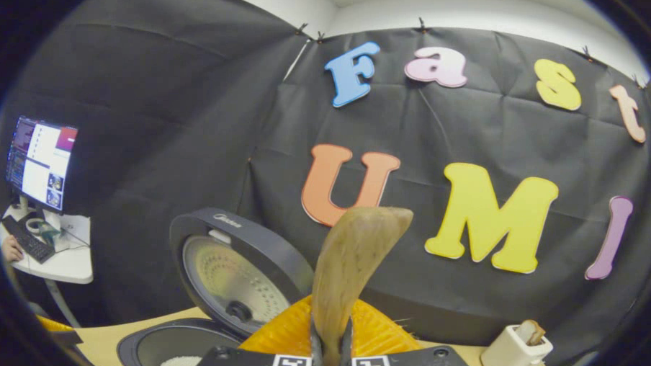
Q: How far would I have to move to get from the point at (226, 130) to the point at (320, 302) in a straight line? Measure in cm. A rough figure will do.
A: about 110 cm
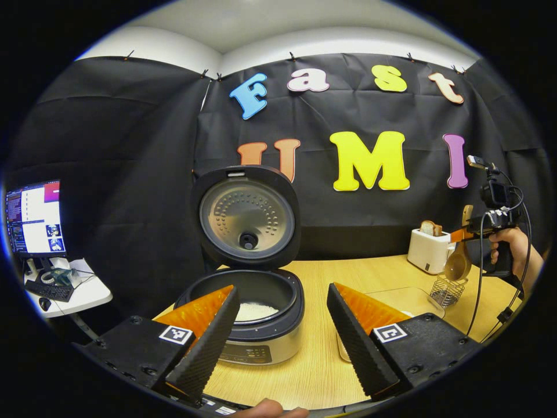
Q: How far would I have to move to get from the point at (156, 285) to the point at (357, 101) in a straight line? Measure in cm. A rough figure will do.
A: about 145 cm
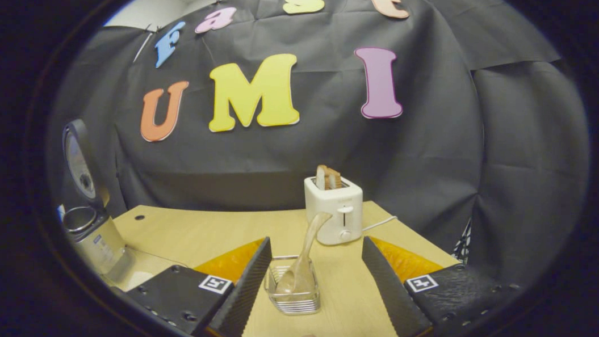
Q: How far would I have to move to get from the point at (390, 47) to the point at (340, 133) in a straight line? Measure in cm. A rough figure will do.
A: about 45 cm
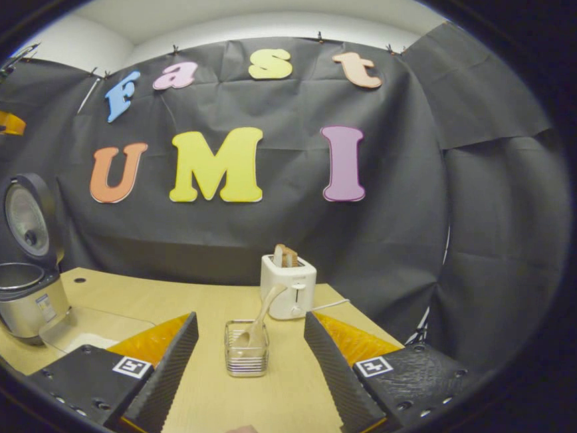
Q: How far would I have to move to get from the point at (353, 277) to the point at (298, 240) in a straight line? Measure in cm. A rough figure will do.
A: about 28 cm
